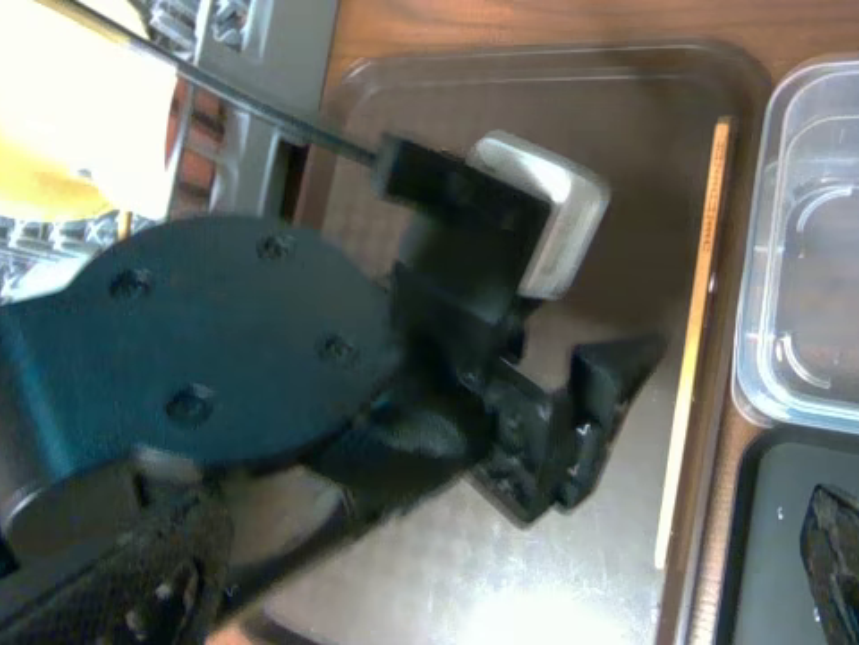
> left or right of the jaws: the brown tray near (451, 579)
Left!
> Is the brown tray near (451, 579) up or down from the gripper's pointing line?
Down.
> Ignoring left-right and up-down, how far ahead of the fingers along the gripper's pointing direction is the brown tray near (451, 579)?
Approximately 17.3 centimeters.
